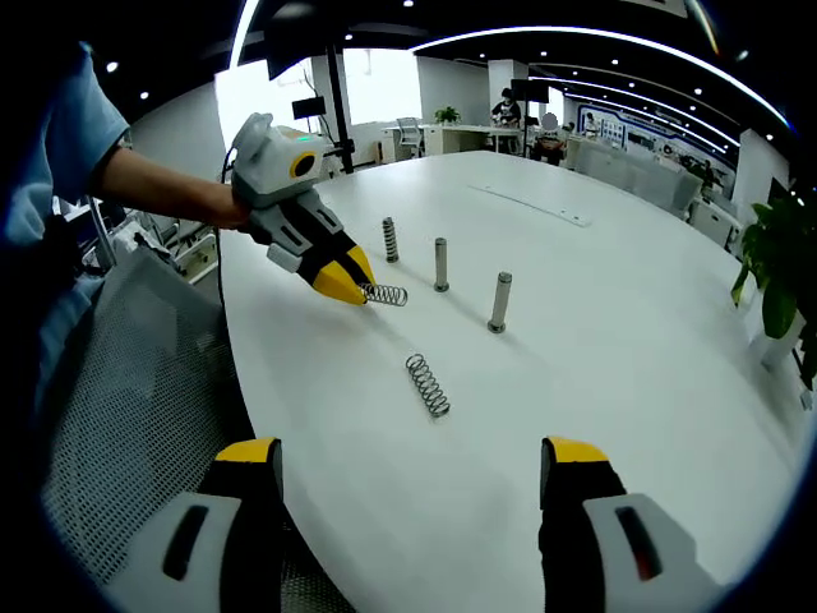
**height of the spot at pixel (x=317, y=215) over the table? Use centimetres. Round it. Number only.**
10

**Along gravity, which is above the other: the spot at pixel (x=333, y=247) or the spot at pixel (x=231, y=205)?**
spot at pixel (x=231, y=205)

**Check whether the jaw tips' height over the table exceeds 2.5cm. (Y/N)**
Y

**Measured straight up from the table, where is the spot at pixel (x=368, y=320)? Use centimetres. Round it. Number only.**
0

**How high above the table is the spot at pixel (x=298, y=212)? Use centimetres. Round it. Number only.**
10

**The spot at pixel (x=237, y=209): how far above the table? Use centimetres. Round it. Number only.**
13

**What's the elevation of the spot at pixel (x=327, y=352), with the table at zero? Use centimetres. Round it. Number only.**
0

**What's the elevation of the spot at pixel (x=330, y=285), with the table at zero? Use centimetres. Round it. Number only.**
5

